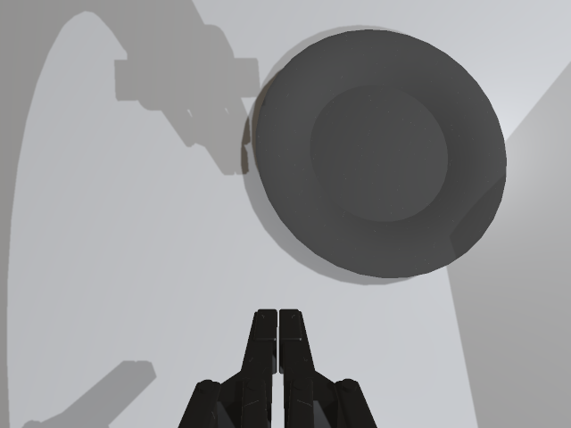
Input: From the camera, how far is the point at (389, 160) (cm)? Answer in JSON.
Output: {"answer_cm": 29.7}
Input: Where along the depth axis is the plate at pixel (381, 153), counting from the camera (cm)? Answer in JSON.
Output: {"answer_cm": 29.7}
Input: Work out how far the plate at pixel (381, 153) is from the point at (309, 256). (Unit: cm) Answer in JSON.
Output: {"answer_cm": 11.4}
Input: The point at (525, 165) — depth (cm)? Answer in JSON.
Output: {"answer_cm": 31.5}
